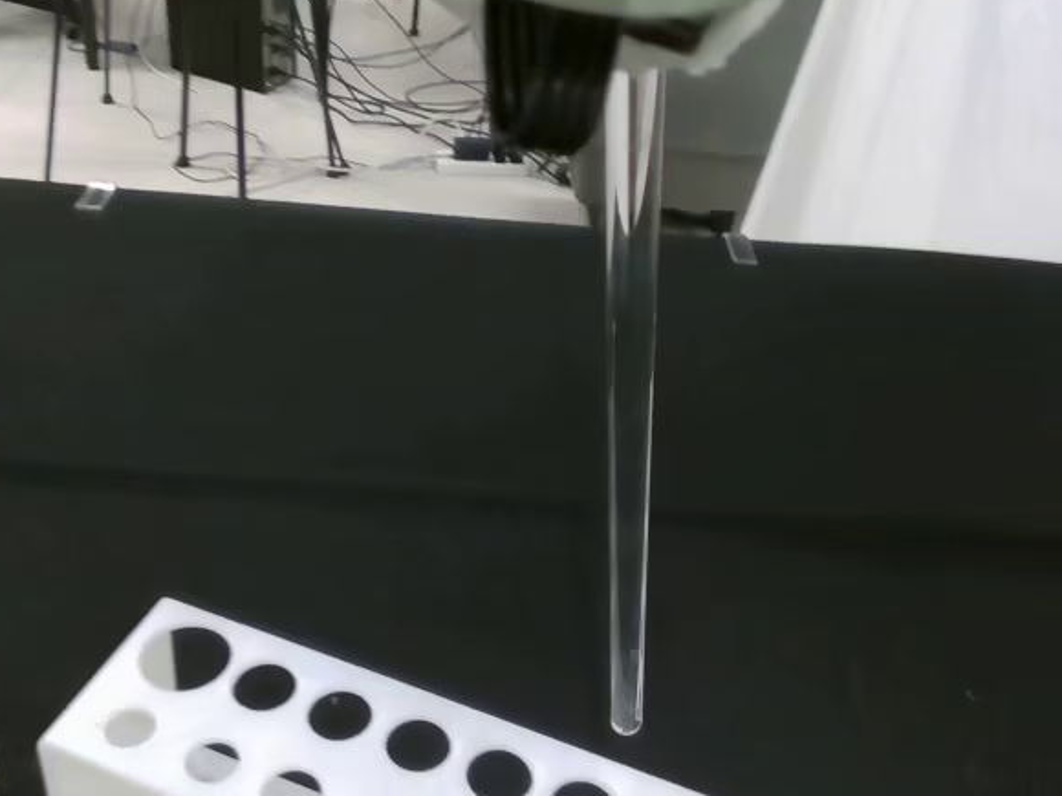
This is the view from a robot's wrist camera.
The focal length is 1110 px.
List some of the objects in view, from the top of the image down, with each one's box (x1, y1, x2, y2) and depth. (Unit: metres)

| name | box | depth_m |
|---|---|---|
| white power strip | [434, 157, 536, 177] | 2.683 |
| white power strip | [38, 598, 692, 796] | 0.380 |

